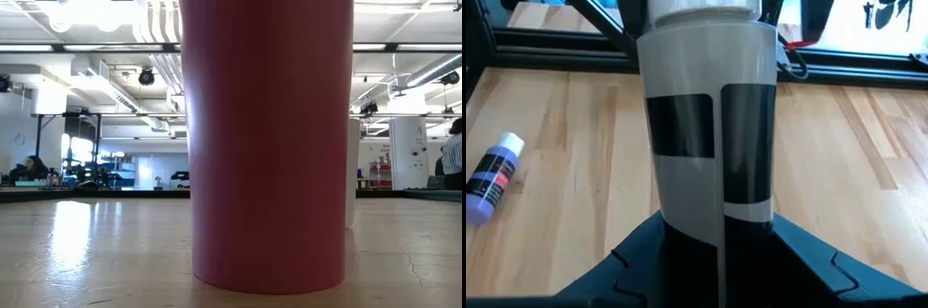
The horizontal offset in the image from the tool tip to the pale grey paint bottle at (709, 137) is 0.006 meters left.
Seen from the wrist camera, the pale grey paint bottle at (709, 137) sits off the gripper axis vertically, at 0.035 meters up.
